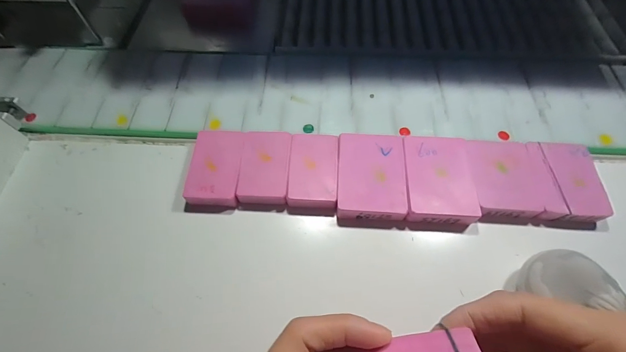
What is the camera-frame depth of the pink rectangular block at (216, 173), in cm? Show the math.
Opposite edges: (213, 130), (213, 205)
True size across the line of sight ≈ 6.8 cm
Apparent size = 205 − 130 = 75 px
Focal length ≈ 310 px
Distance = focal length × true size / apparent size = 310 × 6.8 / 75 = 28.1 cm
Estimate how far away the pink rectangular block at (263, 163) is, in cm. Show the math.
Opposite edges: (263, 132), (263, 204)
True size across the line of sight ≈ 6.5 cm
Apparent size = 204 − 132 = 72 px
Distance = focal length × true size / apparent size = 310 × 6.5 / 72 = 28.0 cm
